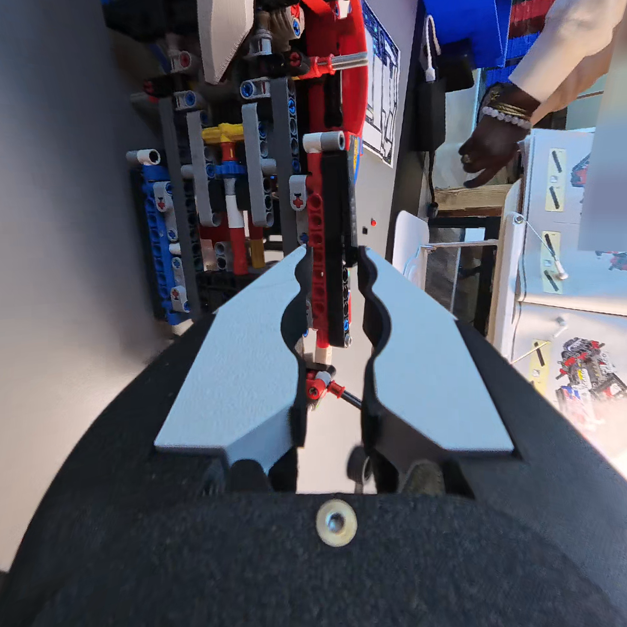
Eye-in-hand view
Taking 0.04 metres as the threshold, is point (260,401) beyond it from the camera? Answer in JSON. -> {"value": true}
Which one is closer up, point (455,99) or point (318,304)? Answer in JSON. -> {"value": "point (318,304)"}
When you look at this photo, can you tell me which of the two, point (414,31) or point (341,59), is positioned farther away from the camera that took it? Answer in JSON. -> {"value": "point (414,31)"}
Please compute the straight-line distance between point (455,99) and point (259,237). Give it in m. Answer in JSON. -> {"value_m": 0.986}
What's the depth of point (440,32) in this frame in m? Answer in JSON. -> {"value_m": 0.524}
